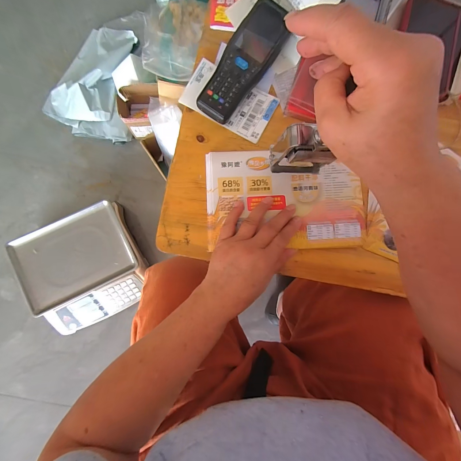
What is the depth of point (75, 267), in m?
0.697
